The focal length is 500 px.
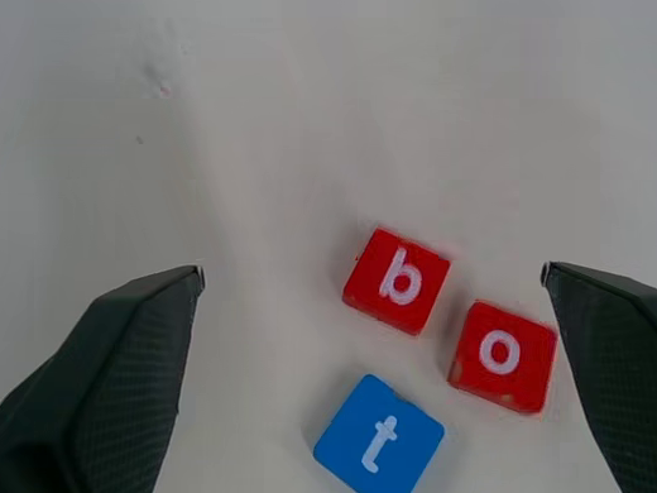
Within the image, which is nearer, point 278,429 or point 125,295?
point 125,295

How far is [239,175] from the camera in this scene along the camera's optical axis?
222 millimetres

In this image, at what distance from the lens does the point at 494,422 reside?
0.168 meters

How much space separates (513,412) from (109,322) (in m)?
0.144

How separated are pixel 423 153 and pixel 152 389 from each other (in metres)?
0.174

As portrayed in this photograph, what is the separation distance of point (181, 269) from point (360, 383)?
0.091 m

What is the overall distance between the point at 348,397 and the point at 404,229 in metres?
0.073

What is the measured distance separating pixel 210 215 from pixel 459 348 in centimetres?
11.4

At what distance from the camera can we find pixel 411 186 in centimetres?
21.6

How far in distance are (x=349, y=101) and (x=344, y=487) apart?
0.167 meters

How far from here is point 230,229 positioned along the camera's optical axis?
0.210 metres

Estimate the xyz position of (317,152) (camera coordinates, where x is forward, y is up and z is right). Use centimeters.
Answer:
(22.6, 4.3, -0.5)

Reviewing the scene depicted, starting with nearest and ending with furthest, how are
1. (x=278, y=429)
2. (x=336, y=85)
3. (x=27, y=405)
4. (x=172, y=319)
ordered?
1. (x=27, y=405)
2. (x=172, y=319)
3. (x=278, y=429)
4. (x=336, y=85)

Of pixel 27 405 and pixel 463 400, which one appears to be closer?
pixel 27 405

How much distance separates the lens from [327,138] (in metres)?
0.230

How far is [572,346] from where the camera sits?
0.092 metres

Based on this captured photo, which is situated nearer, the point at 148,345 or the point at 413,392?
the point at 148,345

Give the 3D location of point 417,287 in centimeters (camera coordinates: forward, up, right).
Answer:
(18.5, -1.5, 3.3)

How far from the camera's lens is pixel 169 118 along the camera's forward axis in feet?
0.774

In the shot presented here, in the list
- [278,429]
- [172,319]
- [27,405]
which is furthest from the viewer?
[278,429]

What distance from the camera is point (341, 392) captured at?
176 millimetres

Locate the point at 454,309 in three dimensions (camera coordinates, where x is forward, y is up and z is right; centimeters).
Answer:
(18.9, -2.4, 4.8)

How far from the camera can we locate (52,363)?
0.215ft
